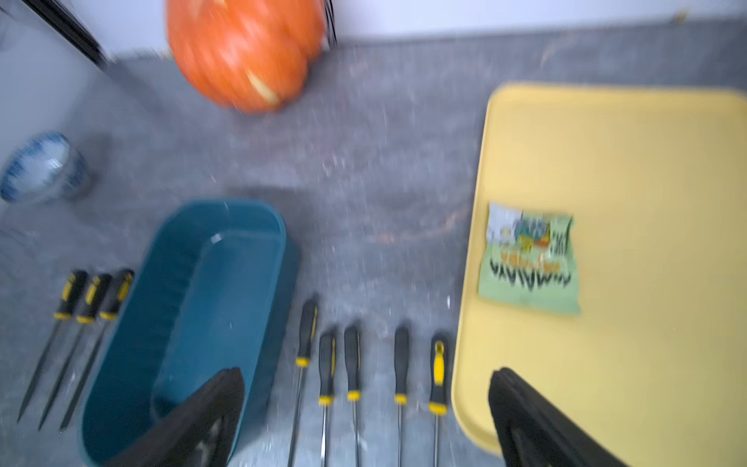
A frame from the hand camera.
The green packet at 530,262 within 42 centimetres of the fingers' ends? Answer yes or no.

Yes.

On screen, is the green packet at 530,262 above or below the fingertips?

Above.

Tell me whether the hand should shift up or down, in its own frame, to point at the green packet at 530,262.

Down.

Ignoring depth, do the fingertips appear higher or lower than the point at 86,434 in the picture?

Higher.

